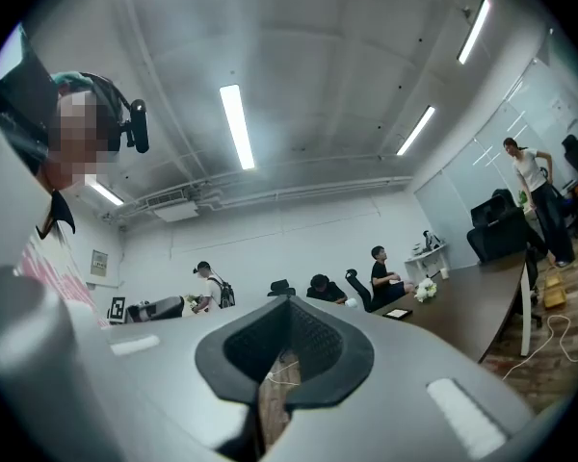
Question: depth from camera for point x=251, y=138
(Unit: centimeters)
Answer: 248.3 cm

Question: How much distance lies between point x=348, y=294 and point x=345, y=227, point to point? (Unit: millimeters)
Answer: 1410 mm

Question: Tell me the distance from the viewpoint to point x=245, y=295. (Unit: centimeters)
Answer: 258.6 cm

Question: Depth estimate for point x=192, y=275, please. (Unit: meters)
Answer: 2.659 m

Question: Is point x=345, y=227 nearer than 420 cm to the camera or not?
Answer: yes

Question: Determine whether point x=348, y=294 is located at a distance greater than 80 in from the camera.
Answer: yes

